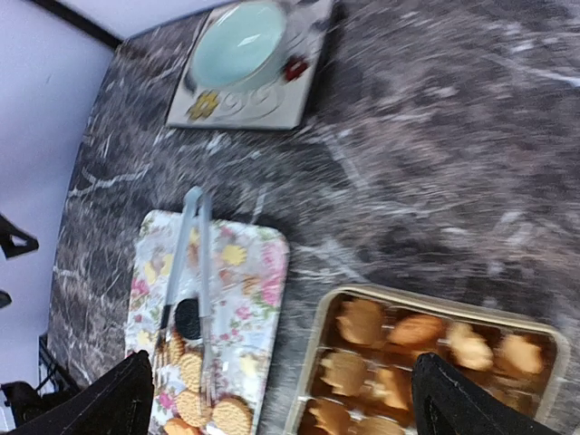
Is the floral tray located at (248,253) less than 10 cm away from the gripper tips or not? (Y/N) N
Is the round cookie located at (232,416) at a distance of less than 30 cm from the tips of the gripper fingers? (Y/N) Y
